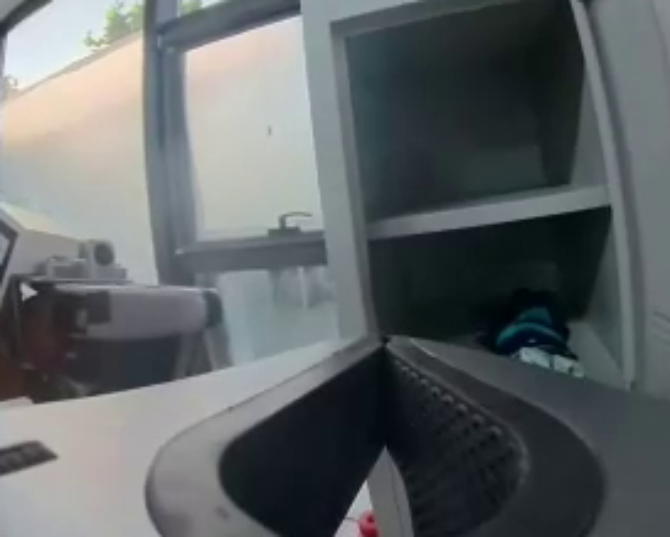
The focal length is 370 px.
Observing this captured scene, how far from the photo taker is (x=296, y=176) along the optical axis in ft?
3.83

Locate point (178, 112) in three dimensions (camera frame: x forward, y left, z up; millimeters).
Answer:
(1285, 605, 547)

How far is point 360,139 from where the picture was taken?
37.8 centimetres

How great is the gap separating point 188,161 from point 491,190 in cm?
109.3

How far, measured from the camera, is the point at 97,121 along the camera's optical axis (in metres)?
1.46

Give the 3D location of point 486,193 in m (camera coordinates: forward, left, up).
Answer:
(0.697, -0.303, 0.141)

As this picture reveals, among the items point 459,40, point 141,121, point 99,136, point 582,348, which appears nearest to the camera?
point 459,40

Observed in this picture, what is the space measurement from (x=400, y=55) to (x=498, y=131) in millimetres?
346

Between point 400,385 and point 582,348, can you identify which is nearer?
point 400,385

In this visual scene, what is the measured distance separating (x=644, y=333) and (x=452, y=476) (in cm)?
32.2

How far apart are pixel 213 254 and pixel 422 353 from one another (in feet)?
4.24

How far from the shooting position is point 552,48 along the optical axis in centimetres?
38.8

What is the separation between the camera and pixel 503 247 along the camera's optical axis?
2.178 ft

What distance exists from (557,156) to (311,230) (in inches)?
31.52

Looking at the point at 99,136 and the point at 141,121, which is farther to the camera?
the point at 99,136

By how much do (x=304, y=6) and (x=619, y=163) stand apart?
35.4cm

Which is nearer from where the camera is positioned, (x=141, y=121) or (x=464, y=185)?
(x=464, y=185)

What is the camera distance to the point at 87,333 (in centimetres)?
20.5

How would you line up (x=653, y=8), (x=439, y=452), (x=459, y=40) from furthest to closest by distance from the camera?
(x=459, y=40) > (x=653, y=8) > (x=439, y=452)

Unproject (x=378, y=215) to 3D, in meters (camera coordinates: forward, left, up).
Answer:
(0.410, -0.047, 0.057)

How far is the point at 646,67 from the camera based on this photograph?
0.19 metres

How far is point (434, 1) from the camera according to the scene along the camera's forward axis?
280mm

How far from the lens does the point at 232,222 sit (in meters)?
1.31
